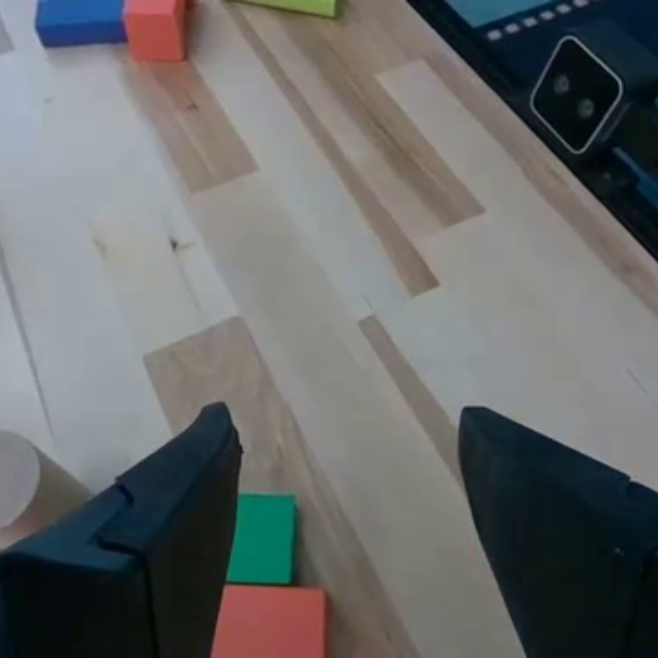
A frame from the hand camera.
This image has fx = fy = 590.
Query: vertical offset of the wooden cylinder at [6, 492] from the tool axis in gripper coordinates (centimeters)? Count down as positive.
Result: 4.2
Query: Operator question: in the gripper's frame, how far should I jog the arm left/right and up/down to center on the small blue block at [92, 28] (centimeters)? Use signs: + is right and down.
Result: -12.7, -10.6
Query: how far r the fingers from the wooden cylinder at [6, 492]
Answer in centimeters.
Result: 10.9
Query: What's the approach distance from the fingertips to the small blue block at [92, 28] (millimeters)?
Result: 281
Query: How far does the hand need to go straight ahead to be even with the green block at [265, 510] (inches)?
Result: 3.0
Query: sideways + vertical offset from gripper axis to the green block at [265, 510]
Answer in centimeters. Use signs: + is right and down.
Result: -2.0, 7.3
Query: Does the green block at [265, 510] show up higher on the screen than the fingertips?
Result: no
